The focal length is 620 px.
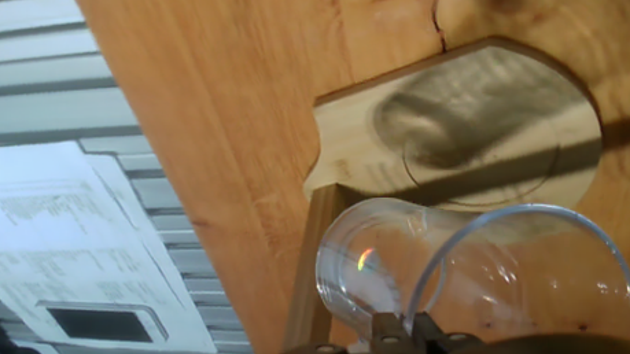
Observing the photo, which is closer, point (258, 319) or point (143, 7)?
point (143, 7)

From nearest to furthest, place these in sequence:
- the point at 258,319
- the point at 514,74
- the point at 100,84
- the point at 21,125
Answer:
the point at 514,74, the point at 100,84, the point at 21,125, the point at 258,319

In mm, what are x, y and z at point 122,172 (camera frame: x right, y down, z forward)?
(-156, -4, 499)

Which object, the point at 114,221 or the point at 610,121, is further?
the point at 114,221

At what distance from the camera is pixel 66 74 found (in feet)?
1.429

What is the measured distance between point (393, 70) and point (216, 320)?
364 millimetres

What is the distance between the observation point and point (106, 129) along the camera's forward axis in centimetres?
46.9

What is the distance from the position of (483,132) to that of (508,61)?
2.11 inches

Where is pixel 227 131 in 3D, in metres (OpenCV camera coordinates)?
(-0.063, -0.033, 0.445)

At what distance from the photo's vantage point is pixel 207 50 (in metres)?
0.398

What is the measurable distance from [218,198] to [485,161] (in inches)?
8.28

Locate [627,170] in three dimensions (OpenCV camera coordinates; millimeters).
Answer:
(205, -4, 414)

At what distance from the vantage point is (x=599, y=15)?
34.4cm

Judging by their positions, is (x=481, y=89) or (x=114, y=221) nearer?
(x=481, y=89)

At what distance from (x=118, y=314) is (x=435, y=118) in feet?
1.418

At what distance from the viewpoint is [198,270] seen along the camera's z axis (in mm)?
582

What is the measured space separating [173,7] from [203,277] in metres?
0.292

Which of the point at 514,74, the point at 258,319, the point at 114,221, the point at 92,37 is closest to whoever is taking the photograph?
the point at 514,74

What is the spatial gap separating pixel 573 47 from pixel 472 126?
0.074 metres

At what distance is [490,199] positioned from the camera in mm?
440

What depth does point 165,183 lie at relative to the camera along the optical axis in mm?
501

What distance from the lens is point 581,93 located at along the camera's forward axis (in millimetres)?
370

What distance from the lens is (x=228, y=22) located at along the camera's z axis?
381 millimetres
